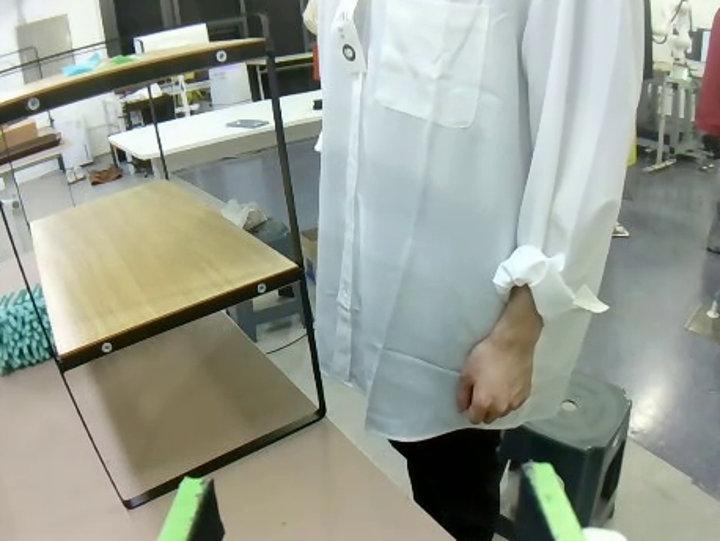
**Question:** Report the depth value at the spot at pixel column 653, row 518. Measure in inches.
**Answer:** Around 49.7 in.

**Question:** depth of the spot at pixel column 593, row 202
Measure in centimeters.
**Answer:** It's roughly 48.6 cm from the lens.

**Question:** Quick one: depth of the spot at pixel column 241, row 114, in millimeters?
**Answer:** 2187 mm, roughly.

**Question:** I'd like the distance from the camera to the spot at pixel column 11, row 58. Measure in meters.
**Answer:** Close to 4.906 m.

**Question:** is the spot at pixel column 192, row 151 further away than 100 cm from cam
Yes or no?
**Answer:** yes

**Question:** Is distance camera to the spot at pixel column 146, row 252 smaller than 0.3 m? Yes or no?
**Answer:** no

